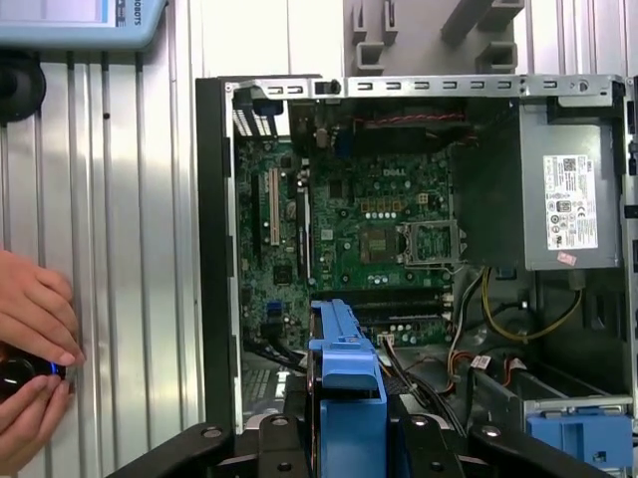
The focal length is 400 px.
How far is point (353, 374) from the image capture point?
132mm

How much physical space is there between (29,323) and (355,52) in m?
0.46

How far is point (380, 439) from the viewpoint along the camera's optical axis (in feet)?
0.41

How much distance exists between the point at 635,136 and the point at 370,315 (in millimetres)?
291

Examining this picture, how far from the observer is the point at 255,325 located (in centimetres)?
44.9

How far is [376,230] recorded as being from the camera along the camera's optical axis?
45.7 centimetres

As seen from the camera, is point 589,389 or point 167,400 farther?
point 167,400

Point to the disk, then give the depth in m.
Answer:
(348,373), 0.132 m

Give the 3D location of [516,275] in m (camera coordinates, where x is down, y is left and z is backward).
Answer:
(0.038, -0.241, -0.474)

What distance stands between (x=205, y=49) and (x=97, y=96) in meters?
0.14

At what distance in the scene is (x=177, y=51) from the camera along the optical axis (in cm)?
47.2

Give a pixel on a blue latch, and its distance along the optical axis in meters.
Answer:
(580, 438), 0.309 meters

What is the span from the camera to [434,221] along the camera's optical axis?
454 millimetres

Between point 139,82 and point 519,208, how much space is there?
1.443 feet

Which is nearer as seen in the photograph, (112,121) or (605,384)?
(605,384)

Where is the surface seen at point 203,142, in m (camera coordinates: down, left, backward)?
(-0.076, 0.085, -0.297)

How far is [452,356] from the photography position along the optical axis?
17.58 inches

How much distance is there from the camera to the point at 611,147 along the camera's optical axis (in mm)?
324
